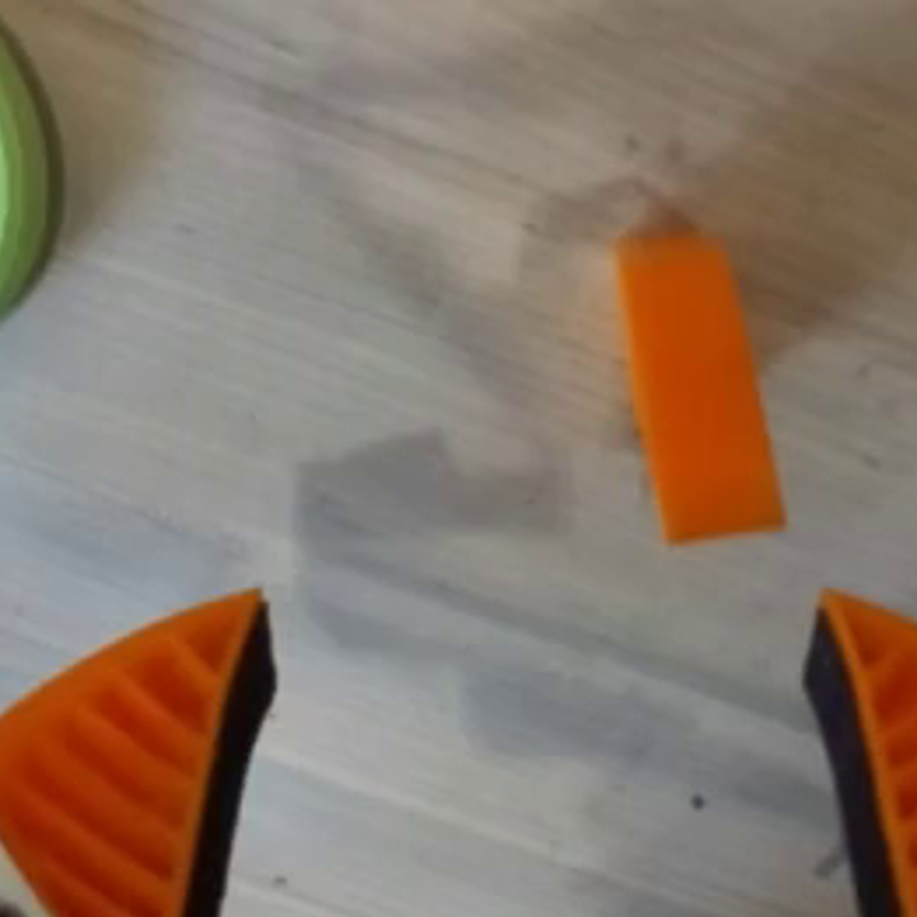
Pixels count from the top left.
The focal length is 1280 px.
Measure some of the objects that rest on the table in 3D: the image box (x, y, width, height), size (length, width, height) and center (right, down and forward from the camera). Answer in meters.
1. orange rectangular block: [616, 231, 168, 311], [0.043, 0.020, 0.089], [0.042, -0.020, 0.245] m

